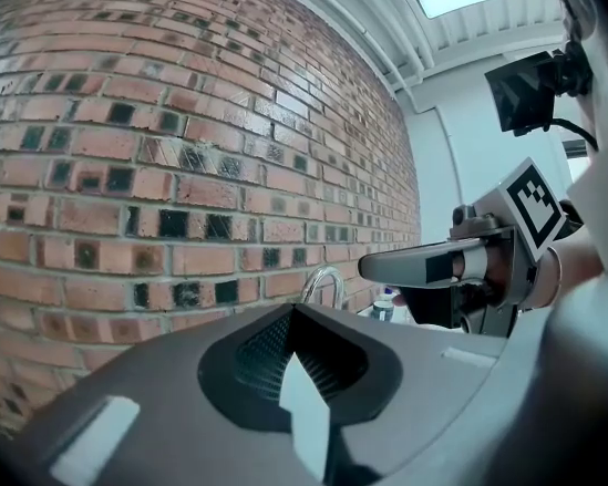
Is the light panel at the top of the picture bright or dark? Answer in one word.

Bright

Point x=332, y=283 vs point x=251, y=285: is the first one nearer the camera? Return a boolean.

False

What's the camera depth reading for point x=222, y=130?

265 mm.

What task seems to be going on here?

Unclear, perhaps using hand-held grippers near a sink

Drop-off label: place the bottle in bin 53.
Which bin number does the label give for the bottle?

Bin 53

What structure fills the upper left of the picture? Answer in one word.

Wall

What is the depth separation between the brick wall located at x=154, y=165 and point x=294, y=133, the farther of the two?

193 mm.

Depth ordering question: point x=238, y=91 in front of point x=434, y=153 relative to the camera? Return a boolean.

True

